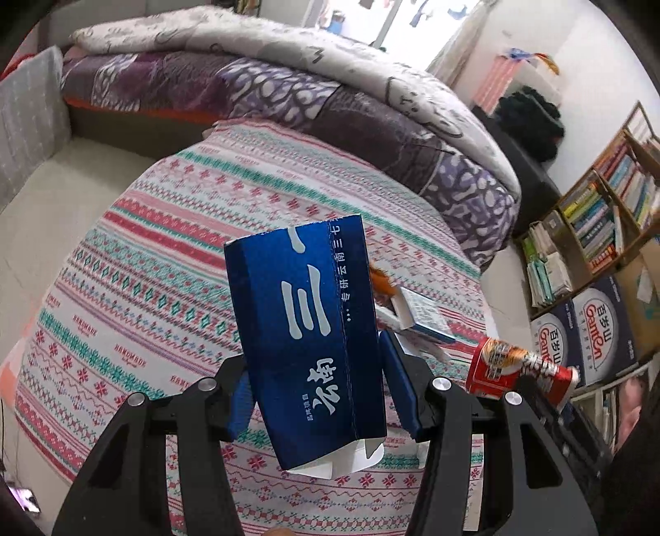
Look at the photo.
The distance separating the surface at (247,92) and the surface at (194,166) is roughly 250 mm.
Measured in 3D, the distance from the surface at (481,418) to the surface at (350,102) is 547 mm.
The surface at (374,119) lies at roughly 439 mm from the camera.
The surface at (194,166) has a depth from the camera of 324 mm.
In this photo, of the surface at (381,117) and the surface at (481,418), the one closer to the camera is the surface at (481,418).
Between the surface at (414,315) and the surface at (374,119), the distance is 403 mm.
